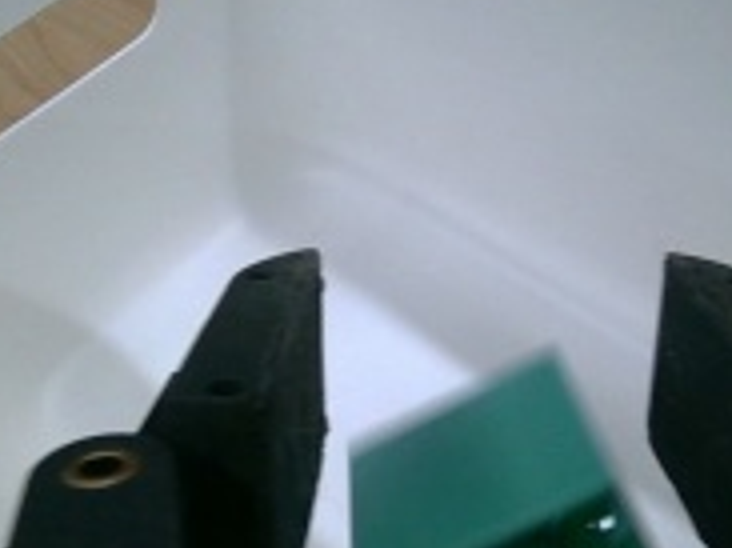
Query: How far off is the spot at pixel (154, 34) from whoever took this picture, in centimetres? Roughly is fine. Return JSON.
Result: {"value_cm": 28}
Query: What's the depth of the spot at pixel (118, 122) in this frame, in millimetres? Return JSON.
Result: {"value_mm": 283}
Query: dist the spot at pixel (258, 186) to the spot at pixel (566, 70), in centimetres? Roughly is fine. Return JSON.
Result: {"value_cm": 14}
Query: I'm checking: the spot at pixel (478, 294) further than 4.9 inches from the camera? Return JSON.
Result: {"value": true}
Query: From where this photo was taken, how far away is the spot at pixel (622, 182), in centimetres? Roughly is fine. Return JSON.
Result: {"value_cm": 24}
